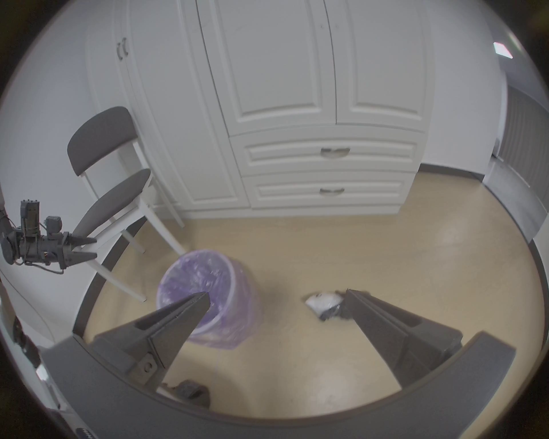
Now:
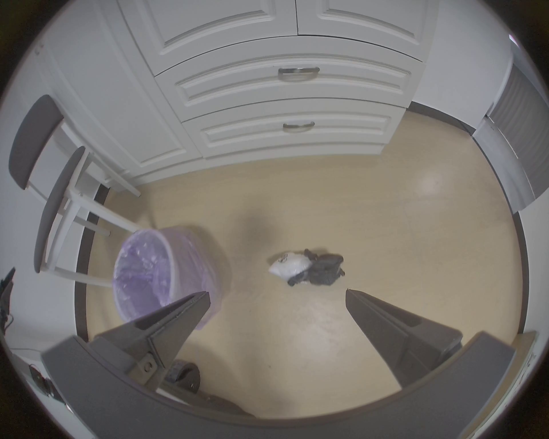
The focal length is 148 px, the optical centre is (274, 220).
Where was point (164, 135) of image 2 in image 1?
[224, 183]
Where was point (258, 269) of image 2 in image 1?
[292, 305]
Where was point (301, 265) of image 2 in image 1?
[334, 300]
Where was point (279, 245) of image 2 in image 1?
[312, 286]
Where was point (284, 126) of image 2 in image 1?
[320, 190]
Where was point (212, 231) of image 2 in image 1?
[252, 268]
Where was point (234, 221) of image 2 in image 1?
[273, 262]
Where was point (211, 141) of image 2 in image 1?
[261, 195]
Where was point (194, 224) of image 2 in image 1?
[236, 260]
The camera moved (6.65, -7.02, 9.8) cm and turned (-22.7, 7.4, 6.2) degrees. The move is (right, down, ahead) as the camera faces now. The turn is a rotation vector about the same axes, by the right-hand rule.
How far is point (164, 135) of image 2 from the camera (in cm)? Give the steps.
Match in image 1: (224, 183)
Lens distortion: too large to triangulate
Estimated depth ~ 43.7 cm
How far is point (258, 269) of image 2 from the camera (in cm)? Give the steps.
Match in image 1: (292, 305)
Lens distortion: too large to triangulate
Estimated depth ~ 45.5 cm
